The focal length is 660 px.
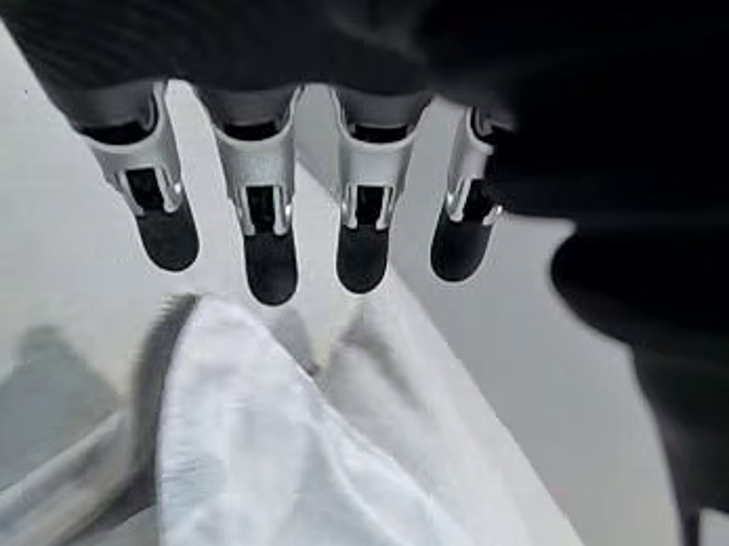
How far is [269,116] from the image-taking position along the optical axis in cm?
13.4

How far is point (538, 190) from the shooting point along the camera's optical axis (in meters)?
0.065

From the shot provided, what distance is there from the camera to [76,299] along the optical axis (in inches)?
10.05

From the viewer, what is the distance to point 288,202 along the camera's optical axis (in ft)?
0.558

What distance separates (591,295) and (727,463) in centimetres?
1.9

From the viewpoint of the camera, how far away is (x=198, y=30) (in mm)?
76

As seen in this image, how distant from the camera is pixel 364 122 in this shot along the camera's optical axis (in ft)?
0.451

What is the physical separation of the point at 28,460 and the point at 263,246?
0.518 feet

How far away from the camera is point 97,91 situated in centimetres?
9.3

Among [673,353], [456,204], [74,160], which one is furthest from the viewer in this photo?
[74,160]

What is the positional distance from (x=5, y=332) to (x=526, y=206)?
22.9 cm

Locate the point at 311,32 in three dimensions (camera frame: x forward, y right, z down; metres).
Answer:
(0.076, -0.006, -0.026)

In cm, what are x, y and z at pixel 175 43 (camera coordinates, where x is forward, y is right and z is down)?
(7.8, -2.2, -2.6)

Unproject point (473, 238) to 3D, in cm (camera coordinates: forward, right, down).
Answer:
(18.3, 2.9, -0.9)

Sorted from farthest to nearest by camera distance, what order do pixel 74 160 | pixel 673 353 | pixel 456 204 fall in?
pixel 74 160 > pixel 456 204 > pixel 673 353

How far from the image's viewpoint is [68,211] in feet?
0.813

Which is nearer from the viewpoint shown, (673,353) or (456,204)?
(673,353)

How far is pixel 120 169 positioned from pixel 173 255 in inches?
1.42

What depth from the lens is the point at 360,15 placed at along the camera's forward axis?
6.7cm

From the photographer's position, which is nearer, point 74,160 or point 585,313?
point 585,313

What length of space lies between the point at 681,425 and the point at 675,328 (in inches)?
0.44

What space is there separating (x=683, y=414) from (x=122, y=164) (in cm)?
11.4
